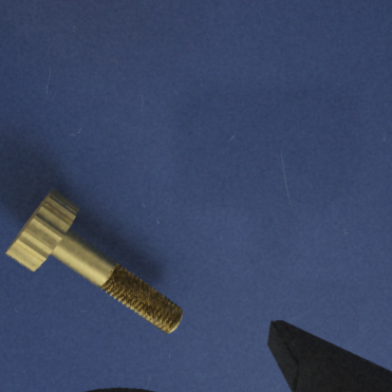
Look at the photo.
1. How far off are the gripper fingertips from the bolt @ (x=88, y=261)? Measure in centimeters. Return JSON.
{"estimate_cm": 5.7}
